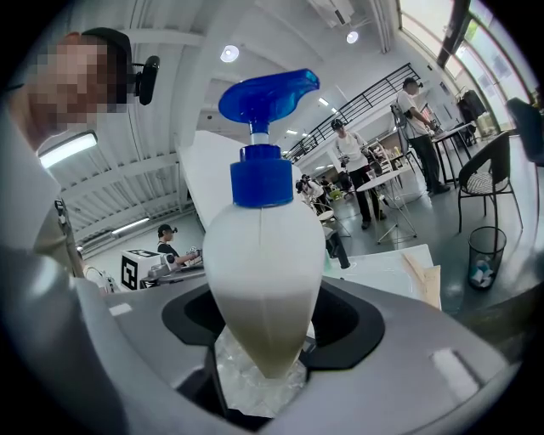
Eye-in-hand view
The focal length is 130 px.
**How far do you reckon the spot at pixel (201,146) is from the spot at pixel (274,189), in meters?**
2.741 meters

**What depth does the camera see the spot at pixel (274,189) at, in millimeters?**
62 millimeters

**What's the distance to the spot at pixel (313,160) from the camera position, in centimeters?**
572.0 centimeters

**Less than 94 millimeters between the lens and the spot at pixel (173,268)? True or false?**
False

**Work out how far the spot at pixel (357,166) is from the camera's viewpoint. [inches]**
68.8 inches

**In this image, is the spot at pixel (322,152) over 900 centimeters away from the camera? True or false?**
False

